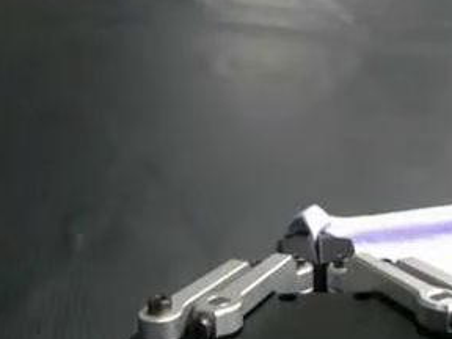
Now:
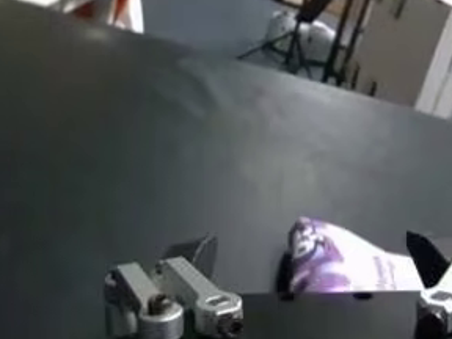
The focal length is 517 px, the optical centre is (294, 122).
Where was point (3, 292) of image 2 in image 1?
[98, 286]
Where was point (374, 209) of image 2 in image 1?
[426, 88]
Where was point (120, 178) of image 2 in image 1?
[161, 110]
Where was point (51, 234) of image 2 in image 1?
[117, 202]
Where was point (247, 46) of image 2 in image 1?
out of view
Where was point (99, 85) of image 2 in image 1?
out of view
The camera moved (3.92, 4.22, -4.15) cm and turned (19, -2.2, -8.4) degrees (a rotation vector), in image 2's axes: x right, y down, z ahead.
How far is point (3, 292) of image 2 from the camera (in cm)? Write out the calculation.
Match in image 1: (98, 286)
Lens distortion: small
With the camera's turn undone = (98, 286) rotated by (-19, 2.2, 8.4) degrees = (50, 463)
Disparity in y = 463 - 292 = 171 px
Pixels from centre = 463 - 122 = 341 px
Depth = (focal length * move down - pixels from centre * move ahead) / disparity = (517 * 4.22 - 341 * (-4.15)) / 171 = (2181.74 - (-1415.15)) / 171 = 3596.89 / 171 = 21.0 cm
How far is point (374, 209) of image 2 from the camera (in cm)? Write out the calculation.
Match in image 1: (426, 88)
Lens distortion: small
With the camera's turn undone = (426, 88) rotated by (-19, 2.2, 8.4) degrees = (444, 286)
Disparity in y = 286 - 209 = 77 px
Pixels from centre = 286 - 122 = 164 px
Depth = (focal length * move down - pixels from centre * move ahead) / disparity = (517 * 4.22 - 164 * (-4.15)) / 77 = (2181.74 - (-680.6)) / 77 = 2862.34 / 77 = 37.2 cm
